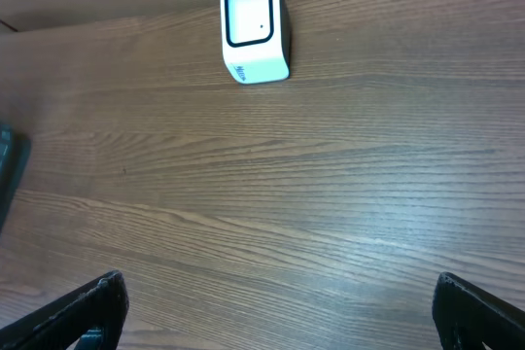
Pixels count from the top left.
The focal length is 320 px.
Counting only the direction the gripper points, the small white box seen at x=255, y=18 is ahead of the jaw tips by 41.0 centimeters.
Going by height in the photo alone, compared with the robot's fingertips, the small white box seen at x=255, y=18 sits higher.
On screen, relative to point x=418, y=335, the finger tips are higher.
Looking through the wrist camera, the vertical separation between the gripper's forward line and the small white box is 8.6 centimeters up.
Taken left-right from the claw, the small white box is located 3.6 centimeters left.
